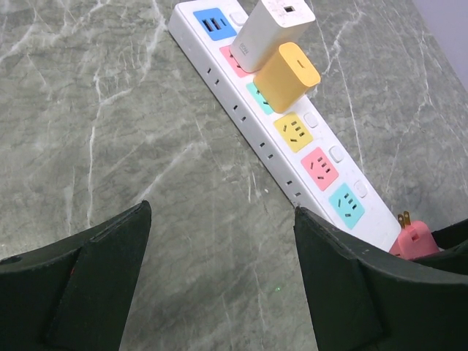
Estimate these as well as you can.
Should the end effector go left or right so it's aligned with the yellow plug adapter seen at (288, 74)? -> Right for the yellow plug adapter seen at (288, 74).
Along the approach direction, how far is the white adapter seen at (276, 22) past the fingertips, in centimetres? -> The white adapter seen at (276, 22): 14.9 cm.
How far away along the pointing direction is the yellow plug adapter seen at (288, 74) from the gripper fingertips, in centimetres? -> Estimated 13.2 cm.
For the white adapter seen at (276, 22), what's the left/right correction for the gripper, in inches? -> Around 1.5 in right.
